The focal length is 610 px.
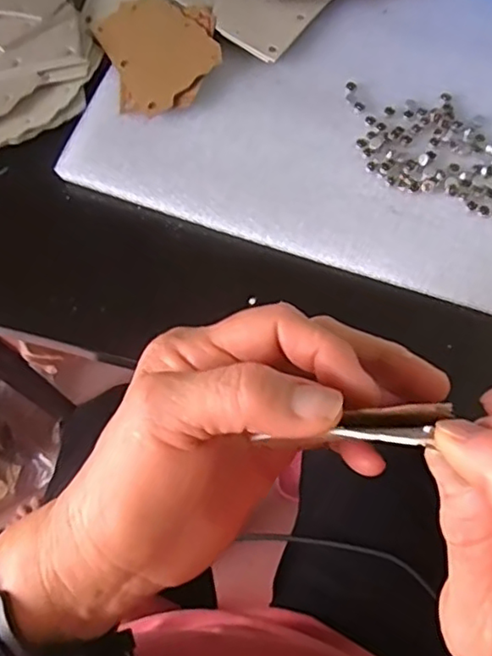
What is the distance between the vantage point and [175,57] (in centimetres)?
35.2

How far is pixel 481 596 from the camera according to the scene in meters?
0.190

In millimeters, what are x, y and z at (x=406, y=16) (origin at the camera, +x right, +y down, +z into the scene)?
(96, -185, 368)

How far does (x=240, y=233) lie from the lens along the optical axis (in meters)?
0.324

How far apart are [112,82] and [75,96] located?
2.2cm

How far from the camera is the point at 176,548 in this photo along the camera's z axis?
0.226m

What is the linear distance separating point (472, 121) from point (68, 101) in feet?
0.746

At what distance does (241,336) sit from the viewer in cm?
23.1

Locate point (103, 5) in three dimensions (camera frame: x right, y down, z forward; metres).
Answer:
(-0.086, -0.195, 0.379)

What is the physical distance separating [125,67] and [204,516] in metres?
0.260

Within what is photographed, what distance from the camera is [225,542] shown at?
0.243 metres

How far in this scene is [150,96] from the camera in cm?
34.8

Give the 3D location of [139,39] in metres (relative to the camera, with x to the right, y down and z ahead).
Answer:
(-0.061, -0.167, 0.361)

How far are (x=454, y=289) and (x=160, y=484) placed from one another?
183mm

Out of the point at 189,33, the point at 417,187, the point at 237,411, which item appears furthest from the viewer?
the point at 189,33

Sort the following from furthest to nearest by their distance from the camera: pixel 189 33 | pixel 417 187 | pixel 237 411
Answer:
pixel 189 33 > pixel 417 187 > pixel 237 411

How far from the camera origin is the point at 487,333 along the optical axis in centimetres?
30.8

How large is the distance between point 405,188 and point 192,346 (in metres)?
0.161

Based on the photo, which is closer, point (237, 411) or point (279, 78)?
point (237, 411)

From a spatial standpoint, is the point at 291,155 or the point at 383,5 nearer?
the point at 291,155

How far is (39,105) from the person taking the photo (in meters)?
0.351

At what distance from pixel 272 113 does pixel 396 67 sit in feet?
0.260

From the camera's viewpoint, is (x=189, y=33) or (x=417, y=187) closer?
(x=417, y=187)
